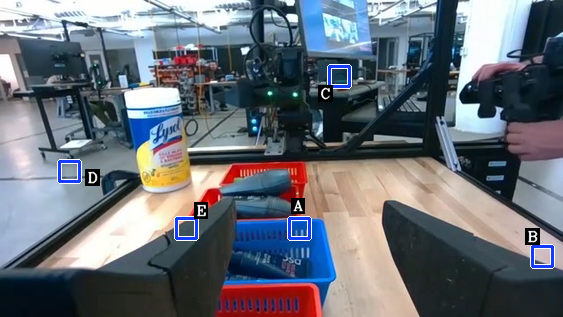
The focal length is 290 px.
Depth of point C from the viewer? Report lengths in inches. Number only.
45.9

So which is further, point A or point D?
point D

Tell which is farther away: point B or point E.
point B

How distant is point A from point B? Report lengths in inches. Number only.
11.7

